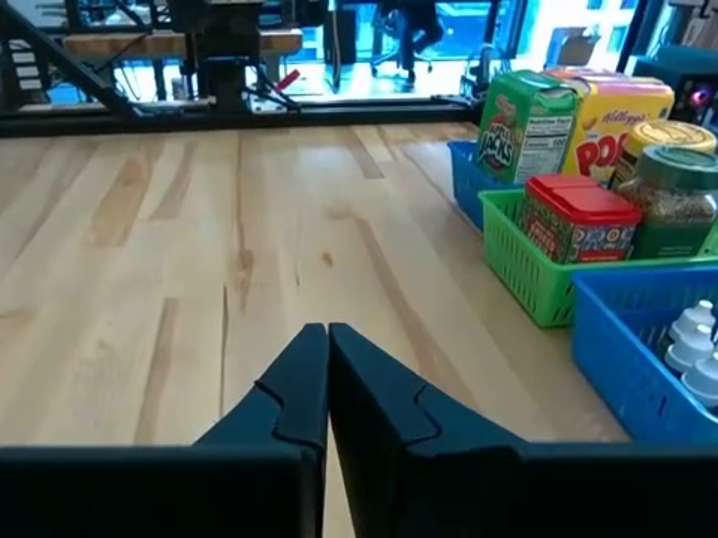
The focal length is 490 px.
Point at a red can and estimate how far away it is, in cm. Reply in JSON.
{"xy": [579, 217], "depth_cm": 28.7}
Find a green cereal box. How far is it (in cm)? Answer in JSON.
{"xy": [533, 103], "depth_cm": 36.7}
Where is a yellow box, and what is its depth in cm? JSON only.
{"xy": [626, 102], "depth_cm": 37.0}
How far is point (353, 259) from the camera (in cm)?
40.2
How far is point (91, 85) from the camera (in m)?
0.66
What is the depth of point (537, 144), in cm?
38.1
